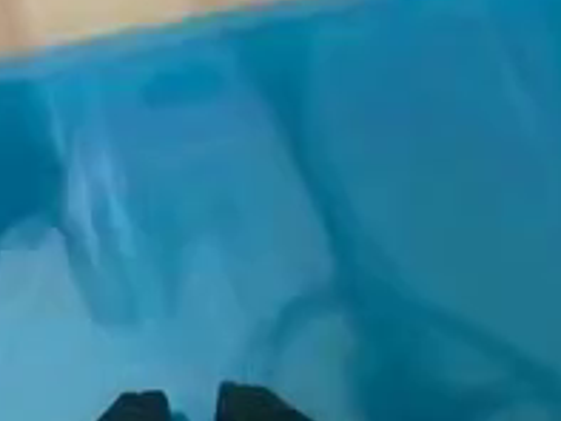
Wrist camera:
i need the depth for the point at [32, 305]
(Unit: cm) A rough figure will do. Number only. 13
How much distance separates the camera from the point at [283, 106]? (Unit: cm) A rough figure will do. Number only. 13
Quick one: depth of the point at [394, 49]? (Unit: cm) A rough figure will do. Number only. 14
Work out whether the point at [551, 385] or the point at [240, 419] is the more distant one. point at [551, 385]
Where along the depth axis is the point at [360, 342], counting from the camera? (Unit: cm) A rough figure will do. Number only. 12
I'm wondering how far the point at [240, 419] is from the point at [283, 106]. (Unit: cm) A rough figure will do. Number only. 5
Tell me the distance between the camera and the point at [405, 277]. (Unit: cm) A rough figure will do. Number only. 12
